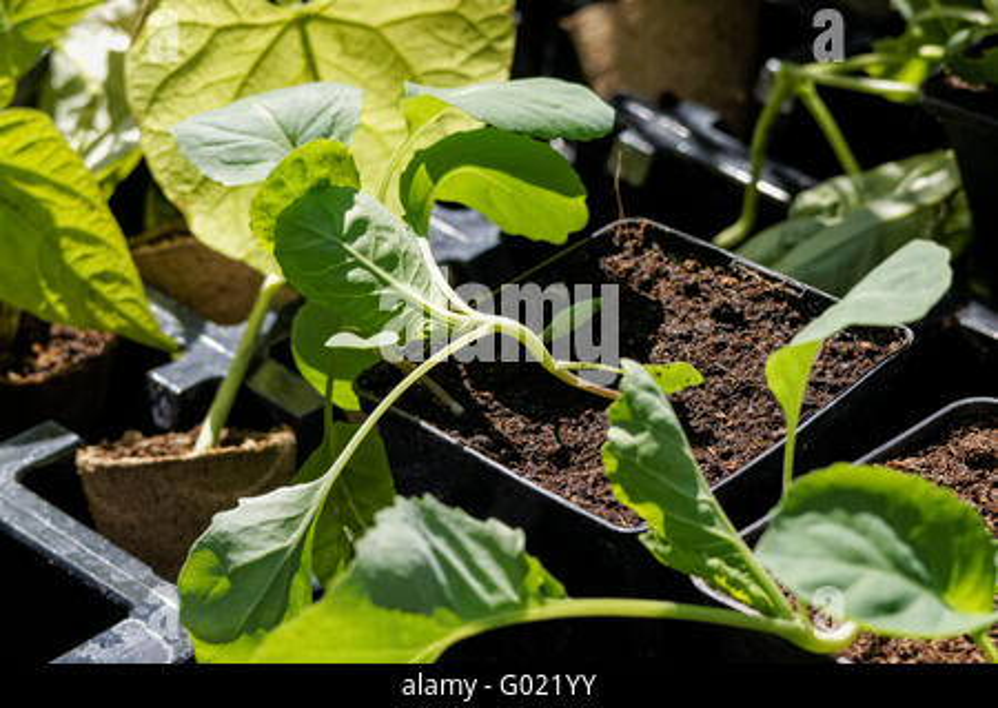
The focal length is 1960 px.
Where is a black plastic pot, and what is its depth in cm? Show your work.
Location: (604, 540)
Edge pixels: (400, 491), (879, 407)
Size in pixels = √((879 − 400)² + (491 − 407)²) = 486 px
Real size ≈ 9.9 cm
Depth = focal length × real size ÷ size in pixels = 1960 × 9.9 ÷ 486 = 39.9 cm
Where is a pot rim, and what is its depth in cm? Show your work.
Location: (715, 254)
Edge pixels: (360, 396), (910, 329)
Size in pixels = √((910 − 360)² + (396 − 329)²) = 554 px
Real size ≈ 12.5 cm
Depth = focal length × real size ÷ size in pixels = 1960 × 12.5 ÷ 554 = 44.2 cm
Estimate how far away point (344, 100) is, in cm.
42.1
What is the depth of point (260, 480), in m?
0.480
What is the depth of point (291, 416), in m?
0.489
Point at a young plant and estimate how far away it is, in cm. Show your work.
Location: (382, 302)
Edge pixels: (196, 640), (506, 85)
Size in pixels = √((506 − 196)² + (640 − 85)²) = 636 px
Real size ≈ 12.8 cm
Depth = focal length × real size ÷ size in pixels = 1960 × 12.8 ÷ 636 = 39.4 cm
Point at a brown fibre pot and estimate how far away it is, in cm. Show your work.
Location: (176, 487)
Edge pixels: (92, 511), (293, 456)
Size in pixels = √((293 − 92)² + (511 − 456)²) = 208 px
Real size ≈ 5.1 cm
Depth = focal length × real size ÷ size in pixels = 1960 × 5.1 ÷ 208 = 48.1 cm
